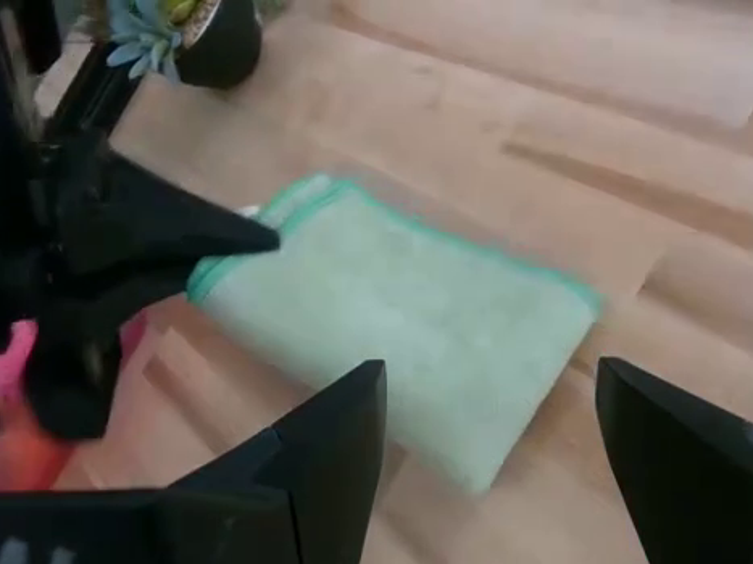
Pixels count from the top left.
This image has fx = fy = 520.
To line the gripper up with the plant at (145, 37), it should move 23 cm left and 10 cm up.
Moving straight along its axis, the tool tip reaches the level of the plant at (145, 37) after 31 cm.
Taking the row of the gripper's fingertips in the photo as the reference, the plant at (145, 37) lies above it.
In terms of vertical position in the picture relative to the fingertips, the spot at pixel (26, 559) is further down.
